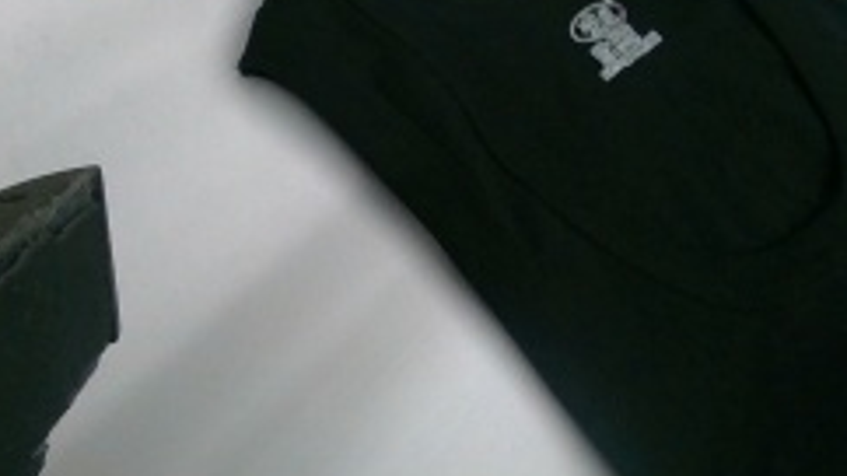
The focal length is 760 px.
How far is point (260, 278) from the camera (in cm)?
18.2
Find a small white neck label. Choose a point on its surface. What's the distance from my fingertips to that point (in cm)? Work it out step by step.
Where the fingertips would meet: at (481, 194), depth: about 11.4 cm
Small white neck label: at (617, 40), depth: about 24.2 cm
Ahead = object depth - fingertip depth = 24.2 - 11.4 = 12.8 cm
Right of the fingertips: about 5.4 cm
Down from the fingertips: about -4.1 cm
Distance = sqrt(ahead^2 + right^2 + down^2) = sqrt(12.8^2 + 5.4^2 + (-4.1)^2) = 14.5 cm
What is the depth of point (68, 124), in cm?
18.6
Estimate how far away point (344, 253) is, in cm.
19.0
